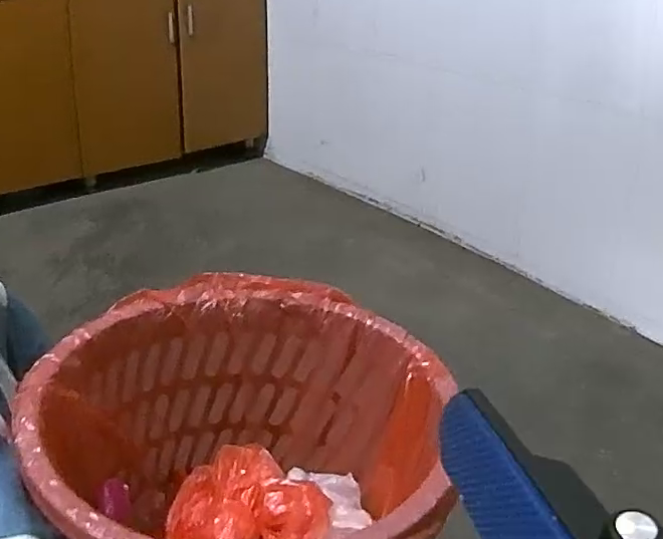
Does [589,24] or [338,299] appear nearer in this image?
[338,299]

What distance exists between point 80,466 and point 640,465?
1.00 meters

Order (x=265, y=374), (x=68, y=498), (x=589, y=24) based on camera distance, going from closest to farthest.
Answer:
(x=68, y=498)
(x=265, y=374)
(x=589, y=24)

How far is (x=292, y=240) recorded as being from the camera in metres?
1.75

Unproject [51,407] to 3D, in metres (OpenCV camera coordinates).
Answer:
(-0.172, 0.090, 0.355)

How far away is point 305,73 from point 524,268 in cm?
101.2

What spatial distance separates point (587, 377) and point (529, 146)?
59.1 centimetres

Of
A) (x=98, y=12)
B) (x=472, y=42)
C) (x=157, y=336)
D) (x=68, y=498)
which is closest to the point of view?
(x=68, y=498)

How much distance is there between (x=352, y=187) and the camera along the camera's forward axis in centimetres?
206.2

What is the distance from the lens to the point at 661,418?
1.11 meters

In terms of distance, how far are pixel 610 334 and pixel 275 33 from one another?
152.6cm

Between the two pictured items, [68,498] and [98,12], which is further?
[98,12]

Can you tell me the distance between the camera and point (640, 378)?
1228 millimetres

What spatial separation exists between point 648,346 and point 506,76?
0.74 m

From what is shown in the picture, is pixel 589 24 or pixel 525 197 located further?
pixel 525 197

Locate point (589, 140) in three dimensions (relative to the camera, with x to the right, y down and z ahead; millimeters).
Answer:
(625, -287, 1362)

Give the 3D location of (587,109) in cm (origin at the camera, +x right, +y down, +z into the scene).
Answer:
(61.8, -35.3, 134.1)

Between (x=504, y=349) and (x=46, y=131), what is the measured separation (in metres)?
1.48

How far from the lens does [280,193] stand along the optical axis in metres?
2.06

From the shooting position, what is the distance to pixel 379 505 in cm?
44.6

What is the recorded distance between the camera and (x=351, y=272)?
5.271 ft

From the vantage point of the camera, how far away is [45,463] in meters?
0.30

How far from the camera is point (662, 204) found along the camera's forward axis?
49.53 inches
